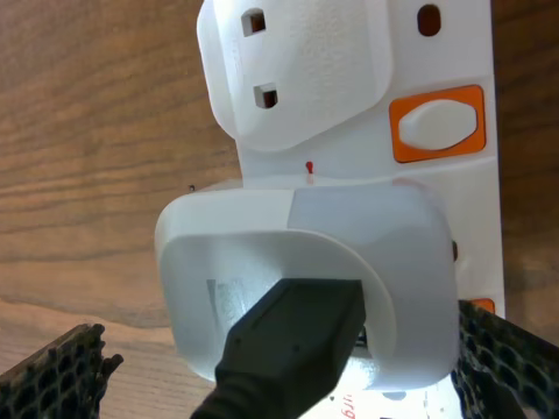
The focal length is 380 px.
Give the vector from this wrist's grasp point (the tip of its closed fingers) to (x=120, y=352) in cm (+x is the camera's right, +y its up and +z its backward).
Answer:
(-7.4, -3.7, -9.0)

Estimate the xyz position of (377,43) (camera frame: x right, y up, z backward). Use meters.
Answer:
(0.022, 0.038, -0.087)

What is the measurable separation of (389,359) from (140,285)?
0.127m

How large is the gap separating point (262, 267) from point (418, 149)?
48 millimetres

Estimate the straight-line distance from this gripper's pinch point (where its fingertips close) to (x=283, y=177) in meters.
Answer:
0.044

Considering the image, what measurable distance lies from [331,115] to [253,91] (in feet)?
0.069

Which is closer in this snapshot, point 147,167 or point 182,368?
point 147,167

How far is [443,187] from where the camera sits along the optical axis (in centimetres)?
9.4

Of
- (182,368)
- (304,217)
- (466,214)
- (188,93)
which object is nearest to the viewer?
(304,217)

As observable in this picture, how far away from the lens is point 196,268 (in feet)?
0.267

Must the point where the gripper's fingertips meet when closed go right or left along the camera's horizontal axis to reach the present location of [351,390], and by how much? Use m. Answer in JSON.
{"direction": "right", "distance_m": 0.020}

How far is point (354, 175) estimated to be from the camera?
0.319 feet

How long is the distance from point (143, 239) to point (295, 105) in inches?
3.83

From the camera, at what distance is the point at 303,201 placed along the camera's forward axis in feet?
0.250

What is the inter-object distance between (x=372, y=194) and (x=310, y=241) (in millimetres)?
16

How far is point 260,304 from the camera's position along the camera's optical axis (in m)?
0.064

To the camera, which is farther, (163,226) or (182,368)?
(182,368)

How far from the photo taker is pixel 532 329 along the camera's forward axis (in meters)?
0.118

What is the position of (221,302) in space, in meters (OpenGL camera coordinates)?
(-0.012, -0.020, -0.081)

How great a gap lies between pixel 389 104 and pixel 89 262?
0.503 ft

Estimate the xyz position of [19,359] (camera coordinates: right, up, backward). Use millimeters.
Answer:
(-159, -92, -221)

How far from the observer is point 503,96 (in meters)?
0.104

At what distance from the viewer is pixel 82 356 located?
0.079 m

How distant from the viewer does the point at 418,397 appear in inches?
4.26

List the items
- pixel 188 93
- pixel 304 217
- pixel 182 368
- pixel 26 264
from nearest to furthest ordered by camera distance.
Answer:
pixel 304 217 < pixel 188 93 < pixel 182 368 < pixel 26 264

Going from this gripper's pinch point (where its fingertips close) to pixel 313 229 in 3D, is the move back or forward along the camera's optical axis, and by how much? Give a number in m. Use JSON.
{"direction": "back", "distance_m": 0.023}

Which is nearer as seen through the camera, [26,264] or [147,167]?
[147,167]
